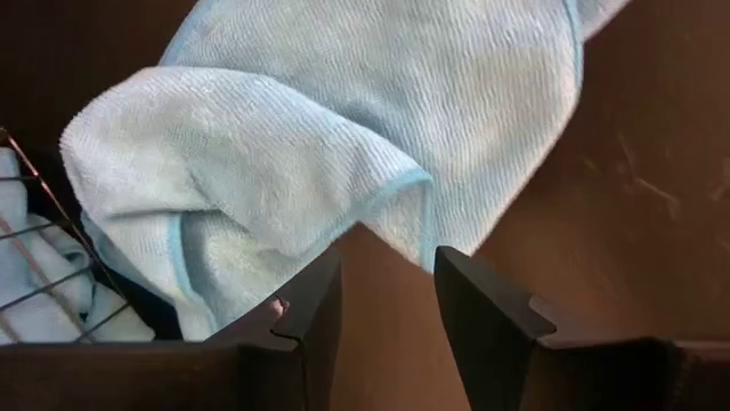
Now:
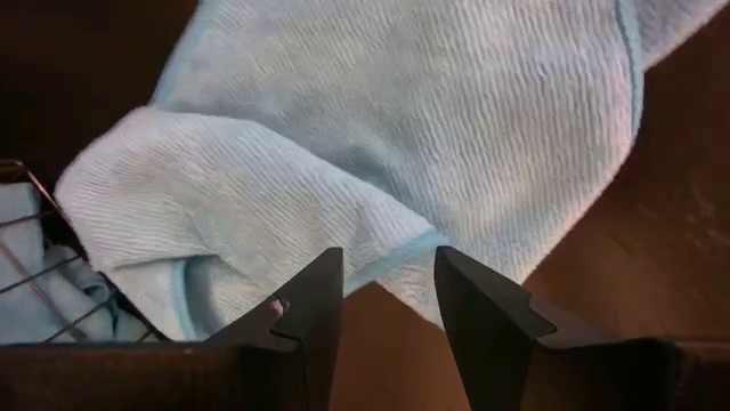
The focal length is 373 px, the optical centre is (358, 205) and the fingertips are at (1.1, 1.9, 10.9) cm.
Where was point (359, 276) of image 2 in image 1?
[352, 213]
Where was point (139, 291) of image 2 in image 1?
[134, 243]
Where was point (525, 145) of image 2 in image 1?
[494, 99]
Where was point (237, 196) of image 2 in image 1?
[246, 138]
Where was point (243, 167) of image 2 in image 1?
[253, 109]
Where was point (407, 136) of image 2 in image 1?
[398, 92]
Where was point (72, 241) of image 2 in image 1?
[52, 208]
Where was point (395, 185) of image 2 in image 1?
[386, 134]
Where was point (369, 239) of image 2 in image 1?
[367, 172]
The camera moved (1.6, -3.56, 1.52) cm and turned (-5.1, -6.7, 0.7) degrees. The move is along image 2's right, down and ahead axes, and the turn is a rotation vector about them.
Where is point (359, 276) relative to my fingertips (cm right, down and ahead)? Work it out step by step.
Match in image 1: (352, 213)
Lens distortion: small
Without the rotation = (352, 213) rotated by (5.1, 6.7, -0.7) degrees = (396, 179)
Parallax in y = 179 − 276 = -97 px
Pixels from centre = 179 − 205 = -26 px
Depth = (focal length × move down − pixels from centre × move ahead) ÷ parallax = (373 × (-3.56) − (-26) × 1.52) ÷ (-97) = (-1327.88 − (-39.52)) ÷ (-97) = -1288.36 ÷ (-97) = 13.3 cm
Right of the camera = (x − centre x) × depth ÷ focal length = (359 − 358) × 13.3 ÷ 373 = 0.0 cm
Down from the camera = (y − centre y) × depth ÷ focal length = (276 − 205) × 13.3 ÷ 373 = 2.5 cm
From the fingertips = (right, down, depth) − fingertips = (0.0, 2.5, 13.3) − (1.1, 1.9, 10.9) = (-1.1, 0.6, 2.4) cm
Would closing now pinch that exact spot? no
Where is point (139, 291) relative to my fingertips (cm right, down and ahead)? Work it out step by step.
Match in image 1: (134, 243)
Lens distortion: small
Without the rotation = (134, 243) rotated by (5.1, 6.7, -0.7) degrees = (191, 211)
Parallax in y = 211 − 291 = -80 px
Pixels from centre = 211 − 205 = 6 px
Depth = (focal length × move down − pixels from centre × move ahead) ÷ parallax = (373 × (-3.56) − 6 × 1.52) ÷ (-80) = (-1327.88 − 9.12) ÷ (-80) = -1337 ÷ (-80) = 16.7 cm
Right of the camera = (x − centre x) × depth ÷ focal length = (139 − 358) × 16.7 ÷ 373 = -9.8 cm
Down from the camera = (y − centre y) × depth ÷ focal length = (291 − 205) × 16.7 ÷ 373 = 3.9 cm
From the fingertips = (right, down, depth) − fingertips = (-9.8, 3.9, 16.7) − (1.1, 1.9, 10.9) = (-10.9, 2.0, 5.8) cm
Would closing now pinch that exact spot? no
